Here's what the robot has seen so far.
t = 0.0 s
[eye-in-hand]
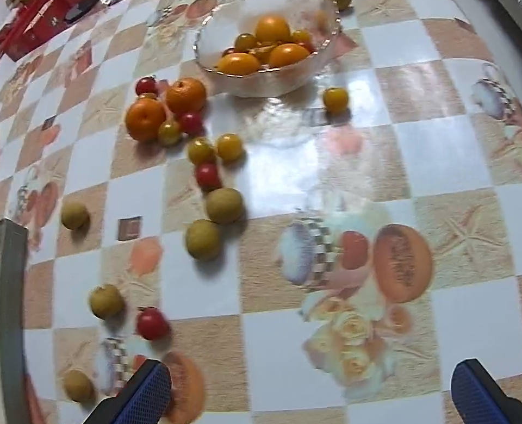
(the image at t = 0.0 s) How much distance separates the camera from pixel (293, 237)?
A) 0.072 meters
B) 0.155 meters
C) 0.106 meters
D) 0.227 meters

D

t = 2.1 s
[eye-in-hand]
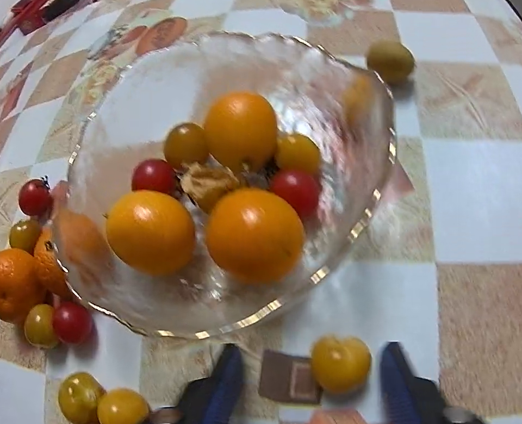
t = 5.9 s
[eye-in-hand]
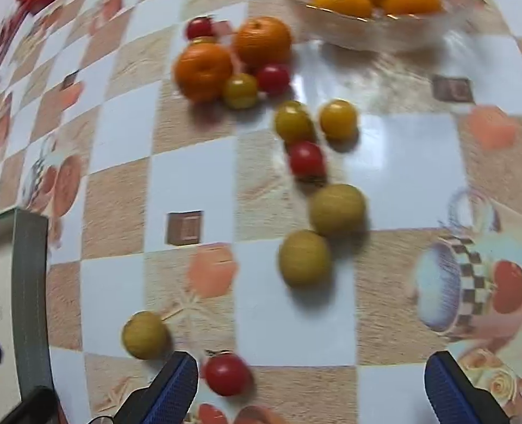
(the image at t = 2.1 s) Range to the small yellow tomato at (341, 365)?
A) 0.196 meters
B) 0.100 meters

B

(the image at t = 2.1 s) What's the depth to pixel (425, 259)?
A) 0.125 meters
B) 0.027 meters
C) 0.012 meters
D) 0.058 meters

A

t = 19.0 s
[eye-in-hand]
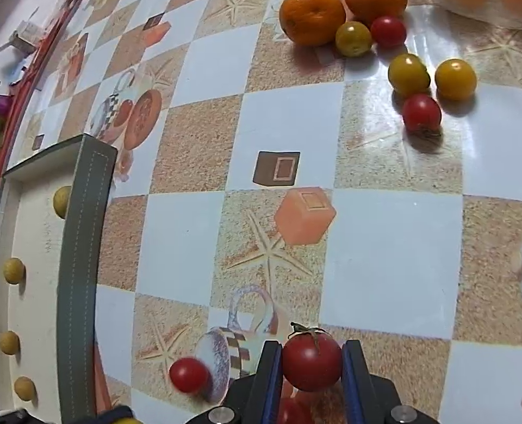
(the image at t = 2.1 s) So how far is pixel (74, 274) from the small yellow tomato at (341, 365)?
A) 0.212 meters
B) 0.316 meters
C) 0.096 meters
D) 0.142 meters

C

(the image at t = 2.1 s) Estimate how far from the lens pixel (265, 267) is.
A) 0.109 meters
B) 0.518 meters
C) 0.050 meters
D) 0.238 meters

A

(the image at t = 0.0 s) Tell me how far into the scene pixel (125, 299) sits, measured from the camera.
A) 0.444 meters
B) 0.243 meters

B

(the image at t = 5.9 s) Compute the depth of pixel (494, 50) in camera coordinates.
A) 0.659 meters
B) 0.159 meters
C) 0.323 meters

B

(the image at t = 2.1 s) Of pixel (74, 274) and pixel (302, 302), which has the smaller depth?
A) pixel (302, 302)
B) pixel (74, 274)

B

